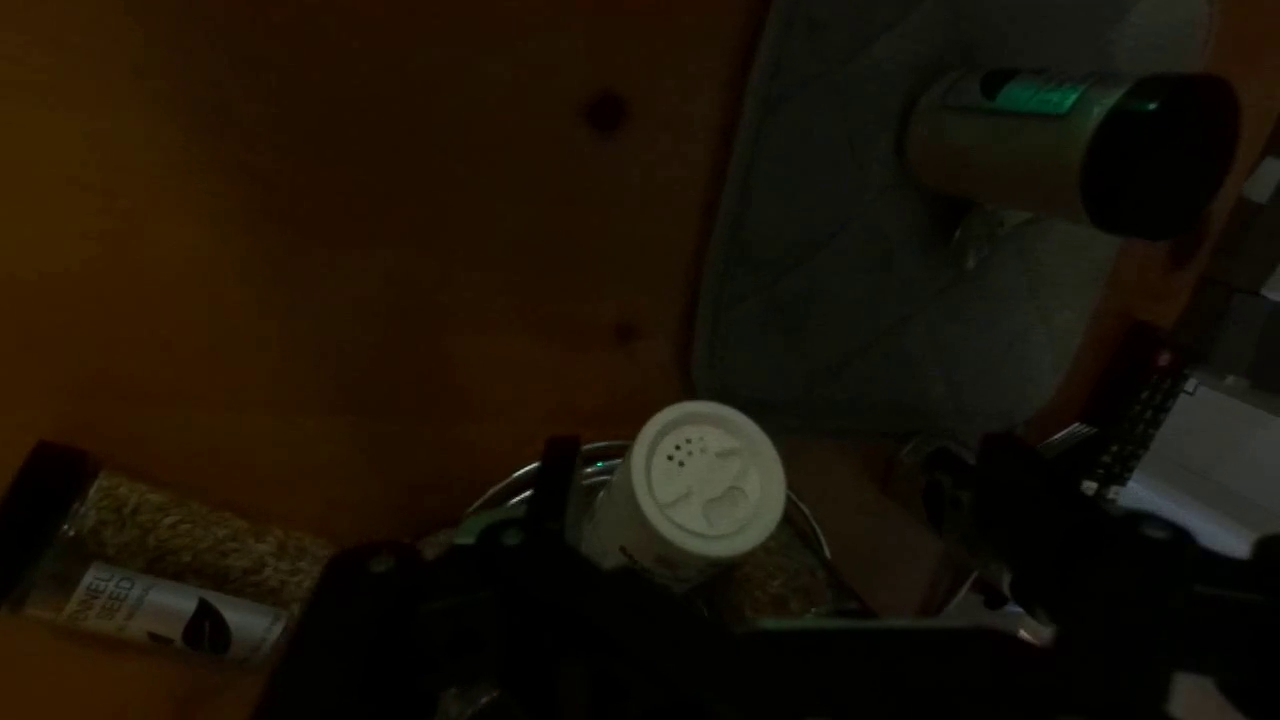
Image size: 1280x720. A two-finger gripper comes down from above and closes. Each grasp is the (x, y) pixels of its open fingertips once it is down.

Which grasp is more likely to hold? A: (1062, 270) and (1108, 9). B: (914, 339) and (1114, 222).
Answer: A

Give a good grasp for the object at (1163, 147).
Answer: [[1048, 254], [1128, 30]]

